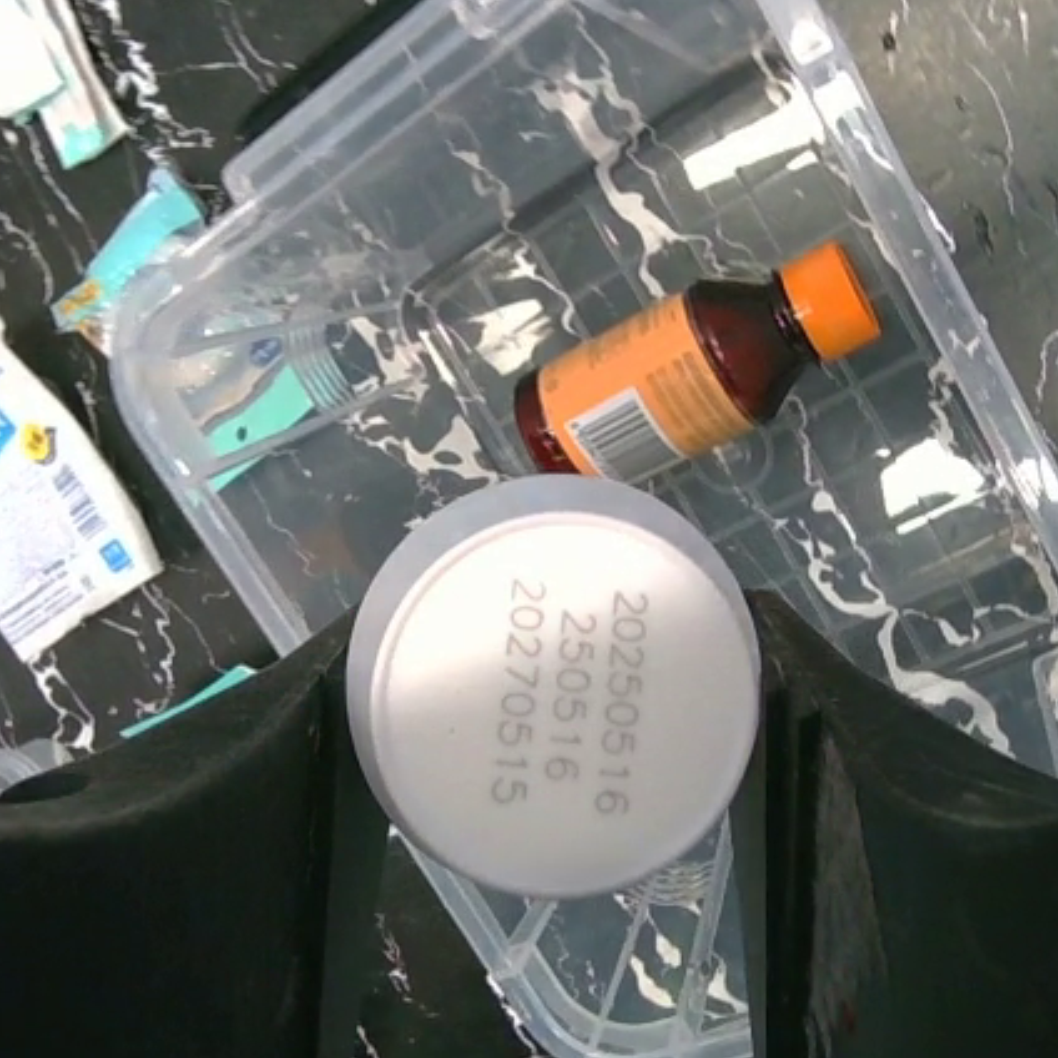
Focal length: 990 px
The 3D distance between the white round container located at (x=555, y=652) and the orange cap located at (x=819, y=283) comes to 0.174 m.
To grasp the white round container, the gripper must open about 0.044 m.
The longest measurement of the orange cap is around 0.027 m.
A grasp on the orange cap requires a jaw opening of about 0.017 m.
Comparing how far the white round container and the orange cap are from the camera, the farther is the orange cap.
